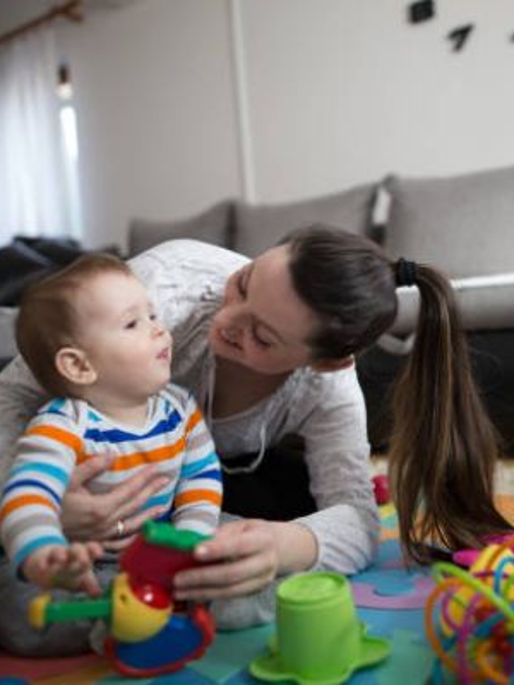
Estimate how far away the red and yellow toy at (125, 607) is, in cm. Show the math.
Opposite edges: (28, 619), (213, 619)
Real size ≈ 18.4 cm
Size in the image = 213 − 28 = 185 px
Focal length ≈ 740 px
Depth = focal length × real size / size in the image = 740 × 18.4 / 185 = 73.6 cm
